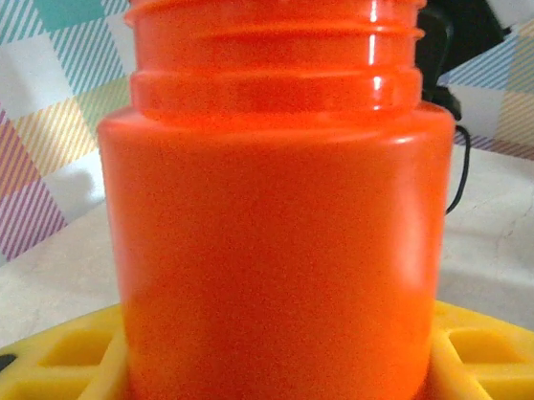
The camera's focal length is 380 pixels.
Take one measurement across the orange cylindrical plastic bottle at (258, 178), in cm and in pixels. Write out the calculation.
True size: about 5.1 cm
Edge pixels: (104, 178), (447, 178)
Size in the image = 447 - 104 = 343 px
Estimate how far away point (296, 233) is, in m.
0.047
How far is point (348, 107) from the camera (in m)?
0.050
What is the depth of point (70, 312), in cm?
42.0
